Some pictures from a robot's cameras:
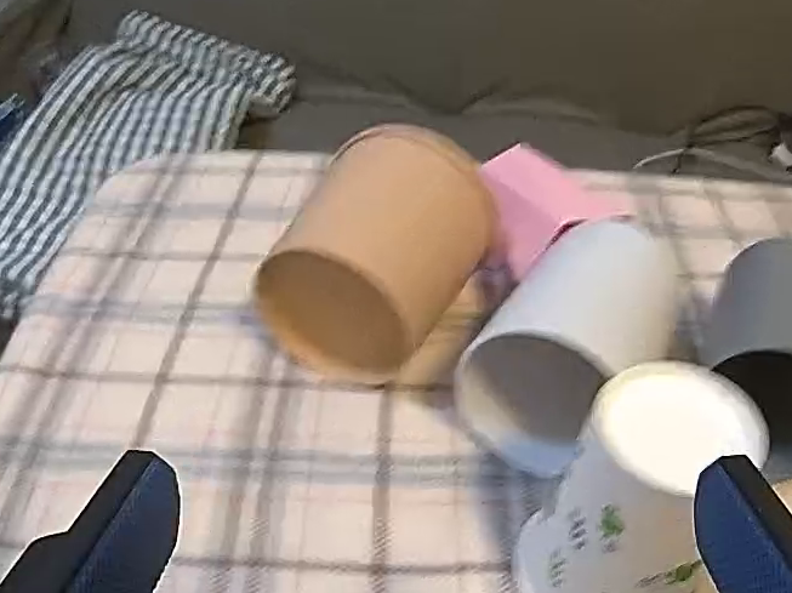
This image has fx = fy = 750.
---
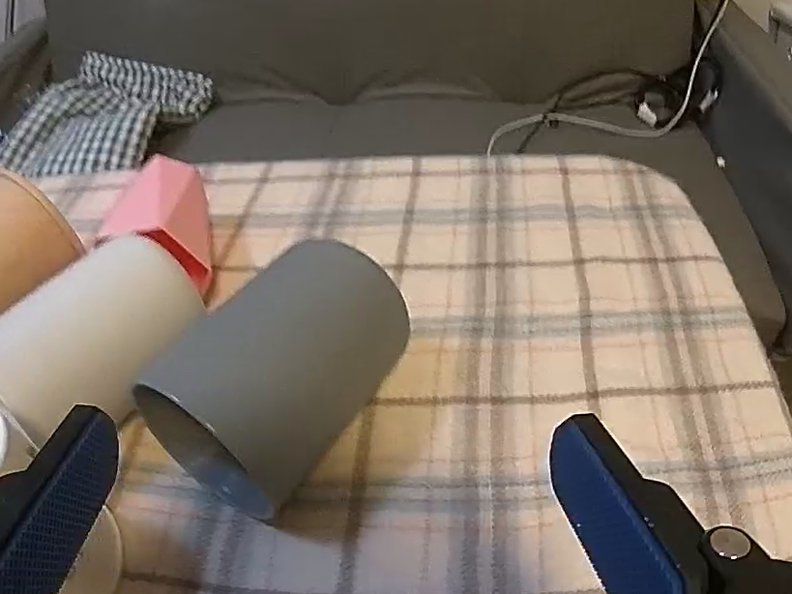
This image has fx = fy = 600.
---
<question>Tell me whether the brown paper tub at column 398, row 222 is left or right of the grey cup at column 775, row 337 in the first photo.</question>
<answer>left</answer>
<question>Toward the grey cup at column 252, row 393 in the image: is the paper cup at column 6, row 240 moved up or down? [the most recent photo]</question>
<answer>down</answer>
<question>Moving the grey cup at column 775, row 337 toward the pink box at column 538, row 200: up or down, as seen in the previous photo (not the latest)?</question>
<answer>up</answer>
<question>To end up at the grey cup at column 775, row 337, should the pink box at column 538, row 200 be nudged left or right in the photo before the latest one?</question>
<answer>right</answer>
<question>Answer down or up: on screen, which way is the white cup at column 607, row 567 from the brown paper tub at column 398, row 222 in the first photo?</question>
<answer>down</answer>
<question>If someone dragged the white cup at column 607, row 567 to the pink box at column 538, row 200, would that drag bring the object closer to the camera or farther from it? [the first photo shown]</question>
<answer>farther</answer>
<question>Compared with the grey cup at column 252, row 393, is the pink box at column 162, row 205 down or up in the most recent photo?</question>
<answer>up</answer>
